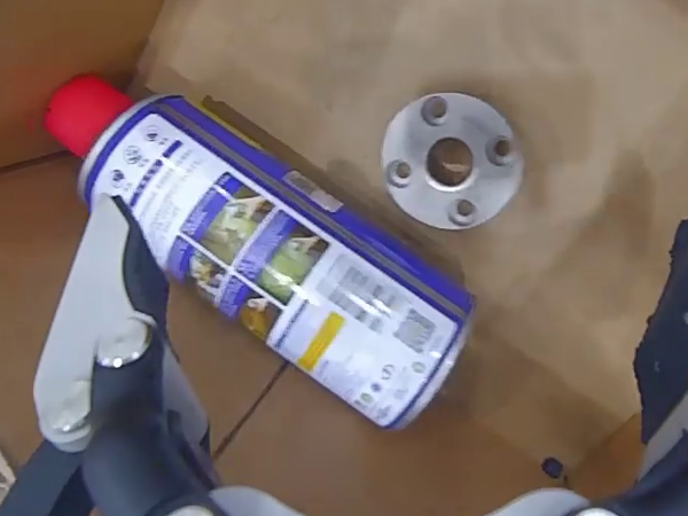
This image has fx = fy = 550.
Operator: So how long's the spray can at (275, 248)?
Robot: I make the spray can at (275, 248) about 7.8 inches.
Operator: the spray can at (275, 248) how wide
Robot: Around 2.4 inches, I'd say.
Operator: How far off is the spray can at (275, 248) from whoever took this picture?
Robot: Approximately 8.0 inches.
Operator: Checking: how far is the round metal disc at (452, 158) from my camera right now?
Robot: The round metal disc at (452, 158) sits about 8.8 inches away.
